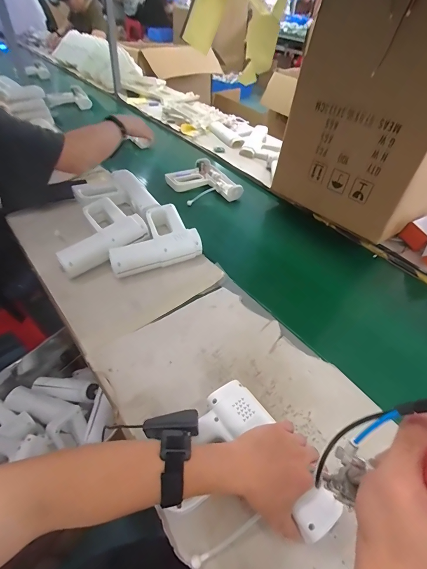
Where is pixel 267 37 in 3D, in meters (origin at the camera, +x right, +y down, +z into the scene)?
(0.069, -0.316, 0.383)

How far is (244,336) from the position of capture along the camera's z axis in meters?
0.59

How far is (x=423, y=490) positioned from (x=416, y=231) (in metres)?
0.79

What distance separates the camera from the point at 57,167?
0.67 metres

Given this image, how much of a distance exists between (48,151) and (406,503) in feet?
3.09

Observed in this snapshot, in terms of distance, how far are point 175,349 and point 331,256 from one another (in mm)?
520

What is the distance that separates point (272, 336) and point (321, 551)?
0.31 metres

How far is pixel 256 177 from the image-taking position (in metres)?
1.10

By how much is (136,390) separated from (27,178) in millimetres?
738

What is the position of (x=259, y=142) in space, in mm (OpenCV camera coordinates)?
(188, -585, 1236)

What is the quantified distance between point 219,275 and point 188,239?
109 millimetres

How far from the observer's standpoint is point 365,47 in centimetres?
61.2

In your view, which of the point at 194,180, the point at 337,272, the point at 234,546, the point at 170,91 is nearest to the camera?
the point at 234,546

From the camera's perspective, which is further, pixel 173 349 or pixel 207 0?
pixel 173 349

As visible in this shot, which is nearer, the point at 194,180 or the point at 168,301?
the point at 168,301

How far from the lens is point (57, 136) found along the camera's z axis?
702 mm

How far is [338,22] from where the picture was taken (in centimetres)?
61.6

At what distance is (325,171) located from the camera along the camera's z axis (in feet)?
2.59

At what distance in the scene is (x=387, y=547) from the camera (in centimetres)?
19.9

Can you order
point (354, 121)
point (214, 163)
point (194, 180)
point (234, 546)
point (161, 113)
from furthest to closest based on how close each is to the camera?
point (161, 113), point (214, 163), point (194, 180), point (354, 121), point (234, 546)

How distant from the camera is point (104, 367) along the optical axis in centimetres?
53.0

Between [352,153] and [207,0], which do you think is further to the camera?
[352,153]

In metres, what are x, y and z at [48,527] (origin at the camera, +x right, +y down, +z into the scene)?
(-0.157, 0.231, 0.286)
